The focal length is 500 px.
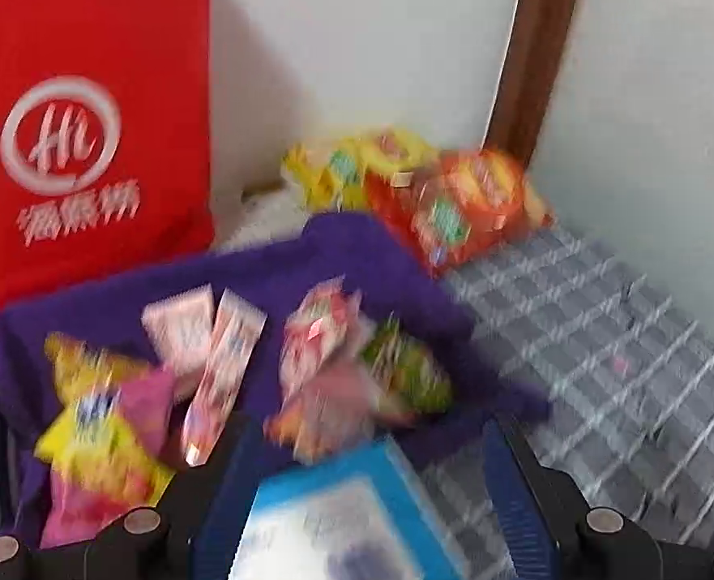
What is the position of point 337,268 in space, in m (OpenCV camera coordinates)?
(-0.016, -0.018, 0.418)

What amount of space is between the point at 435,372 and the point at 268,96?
342mm

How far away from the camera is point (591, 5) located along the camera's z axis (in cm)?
52.7

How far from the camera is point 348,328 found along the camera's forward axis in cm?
33.2

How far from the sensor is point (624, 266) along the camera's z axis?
19.53 inches

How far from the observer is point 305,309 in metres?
0.349

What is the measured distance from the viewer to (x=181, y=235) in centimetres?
39.7

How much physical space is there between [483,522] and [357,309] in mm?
180

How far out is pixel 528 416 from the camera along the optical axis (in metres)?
0.332

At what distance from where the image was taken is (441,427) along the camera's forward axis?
11.47 inches

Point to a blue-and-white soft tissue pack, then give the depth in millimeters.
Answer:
(317, 562), 202 millimeters

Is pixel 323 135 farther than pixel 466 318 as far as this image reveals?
Yes

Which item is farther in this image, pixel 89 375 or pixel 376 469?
pixel 89 375

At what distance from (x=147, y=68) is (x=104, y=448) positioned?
0.234 metres

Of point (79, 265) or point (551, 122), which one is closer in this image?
point (79, 265)

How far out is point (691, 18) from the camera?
16.49 inches

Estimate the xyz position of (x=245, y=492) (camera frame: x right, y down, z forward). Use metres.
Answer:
(-0.024, 0.042, 0.096)

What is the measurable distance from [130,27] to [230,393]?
0.242 meters
